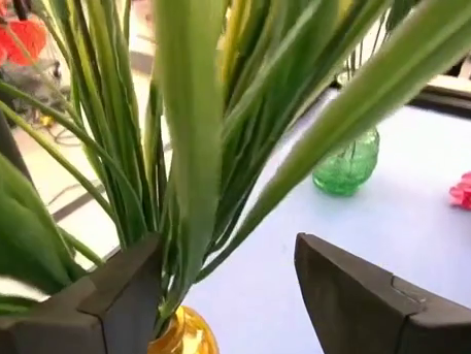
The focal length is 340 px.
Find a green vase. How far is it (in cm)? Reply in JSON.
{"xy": [342, 171], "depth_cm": 37.6}
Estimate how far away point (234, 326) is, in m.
0.28
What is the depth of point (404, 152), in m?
0.46
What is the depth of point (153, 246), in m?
0.10
